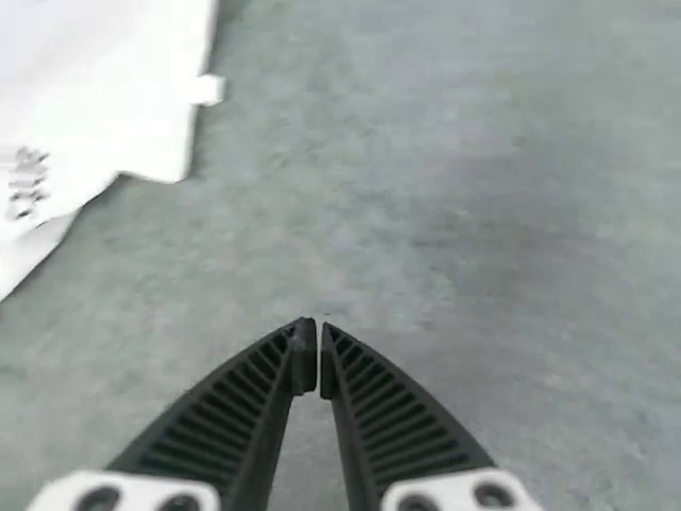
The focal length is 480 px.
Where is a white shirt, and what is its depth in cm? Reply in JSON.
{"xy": [96, 96], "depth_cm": 26.2}
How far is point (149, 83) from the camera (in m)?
0.27
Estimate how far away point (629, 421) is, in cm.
33.4
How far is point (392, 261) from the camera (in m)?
0.30
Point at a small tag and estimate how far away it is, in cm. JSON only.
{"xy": [209, 89], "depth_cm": 27.4}
